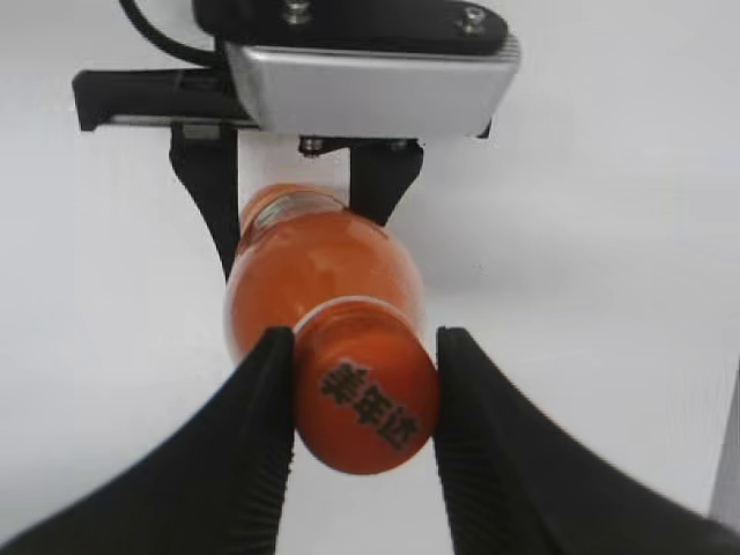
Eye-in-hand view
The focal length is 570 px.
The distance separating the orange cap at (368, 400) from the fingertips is 0.7in.
